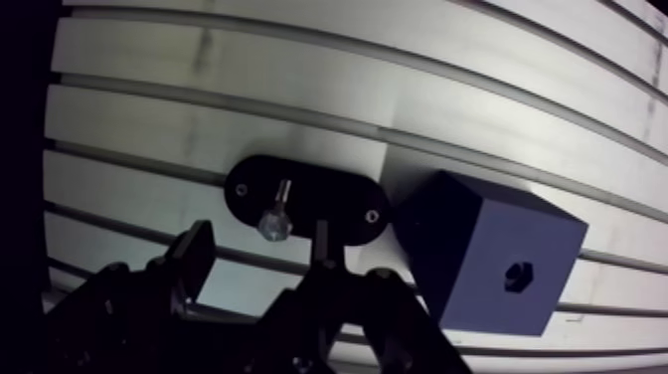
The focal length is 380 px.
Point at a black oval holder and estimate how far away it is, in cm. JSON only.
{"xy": [337, 196], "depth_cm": 23.2}
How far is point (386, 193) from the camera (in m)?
0.241
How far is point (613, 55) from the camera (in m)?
0.218
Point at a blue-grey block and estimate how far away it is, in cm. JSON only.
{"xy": [490, 242], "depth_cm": 17.8}
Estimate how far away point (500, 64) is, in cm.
22.1
